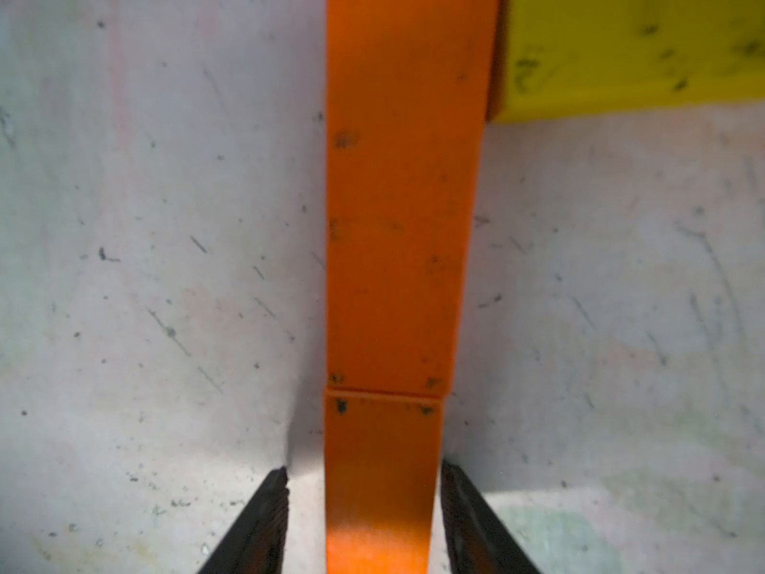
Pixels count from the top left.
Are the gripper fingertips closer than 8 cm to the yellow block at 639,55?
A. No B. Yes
A
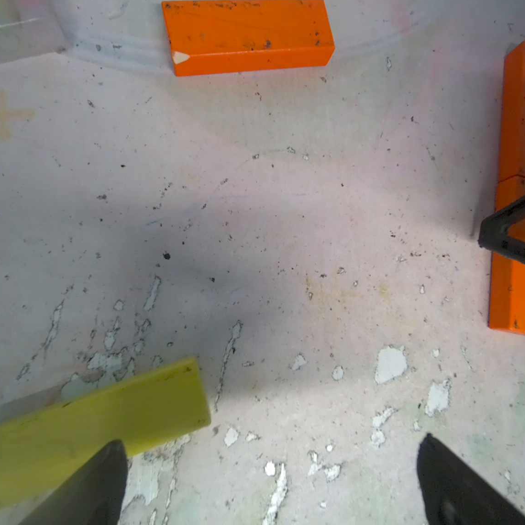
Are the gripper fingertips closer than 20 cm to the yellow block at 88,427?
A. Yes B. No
A
